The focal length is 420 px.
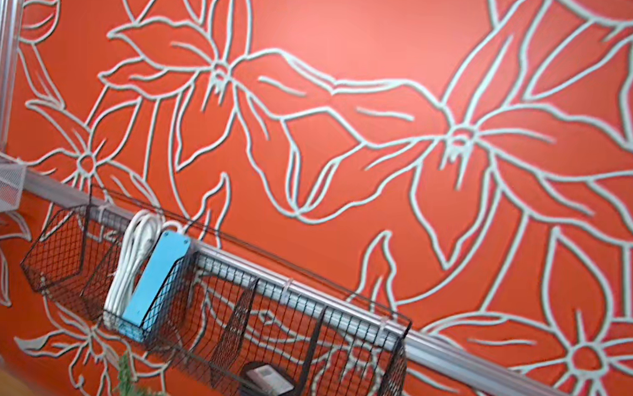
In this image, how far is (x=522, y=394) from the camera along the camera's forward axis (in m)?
0.60

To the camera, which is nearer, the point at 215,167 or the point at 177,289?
the point at 177,289

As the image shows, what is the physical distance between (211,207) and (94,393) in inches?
17.67

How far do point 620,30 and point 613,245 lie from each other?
0.23m

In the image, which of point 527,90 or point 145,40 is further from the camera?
point 145,40

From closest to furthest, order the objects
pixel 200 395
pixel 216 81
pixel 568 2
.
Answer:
pixel 568 2 < pixel 216 81 < pixel 200 395

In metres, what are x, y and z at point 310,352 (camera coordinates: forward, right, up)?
(0.623, -0.013, -0.215)

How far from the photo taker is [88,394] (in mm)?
758

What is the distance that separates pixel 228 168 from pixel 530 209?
0.42 meters

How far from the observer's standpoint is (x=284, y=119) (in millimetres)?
645

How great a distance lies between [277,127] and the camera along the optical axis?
647mm

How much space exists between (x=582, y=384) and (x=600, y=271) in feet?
0.45

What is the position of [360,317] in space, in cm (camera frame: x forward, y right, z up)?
(61.5, 5.6, -16.0)

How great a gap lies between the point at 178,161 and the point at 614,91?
58.5 centimetres

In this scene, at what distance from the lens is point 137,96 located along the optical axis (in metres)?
0.69

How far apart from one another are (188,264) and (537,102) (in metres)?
0.51

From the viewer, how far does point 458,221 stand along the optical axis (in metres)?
0.61

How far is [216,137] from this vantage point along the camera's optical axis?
26.23 inches

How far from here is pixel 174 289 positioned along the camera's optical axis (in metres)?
0.60

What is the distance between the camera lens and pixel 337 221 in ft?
2.11

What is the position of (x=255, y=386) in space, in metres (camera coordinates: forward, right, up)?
(0.555, -0.086, -0.241)

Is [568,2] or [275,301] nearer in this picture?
[568,2]

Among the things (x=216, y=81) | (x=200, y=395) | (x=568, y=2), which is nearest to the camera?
(x=568, y=2)
